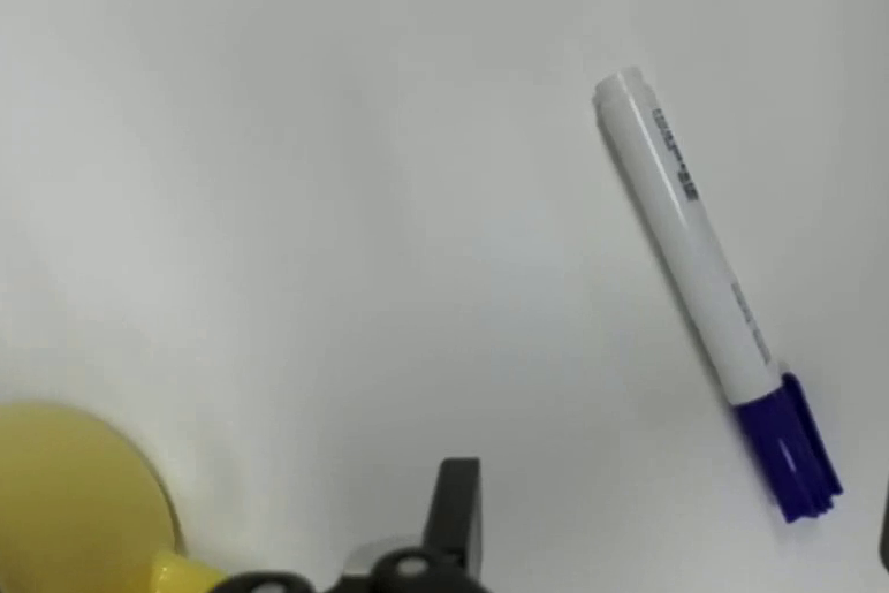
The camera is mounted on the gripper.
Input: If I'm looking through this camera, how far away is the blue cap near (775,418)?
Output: 23.5 centimetres
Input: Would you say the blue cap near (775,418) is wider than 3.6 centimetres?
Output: Nope
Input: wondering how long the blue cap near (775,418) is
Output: 3.7 centimetres
